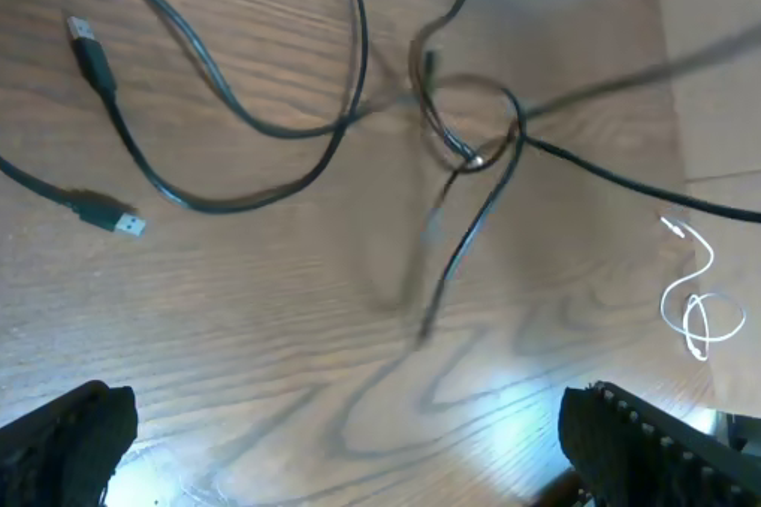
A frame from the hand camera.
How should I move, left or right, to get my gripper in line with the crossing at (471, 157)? right
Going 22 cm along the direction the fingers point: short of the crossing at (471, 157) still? Yes.
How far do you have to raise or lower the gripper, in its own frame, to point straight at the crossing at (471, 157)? Down: 6.5 cm.
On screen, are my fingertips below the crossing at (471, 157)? Yes.
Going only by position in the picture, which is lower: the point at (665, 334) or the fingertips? The fingertips.
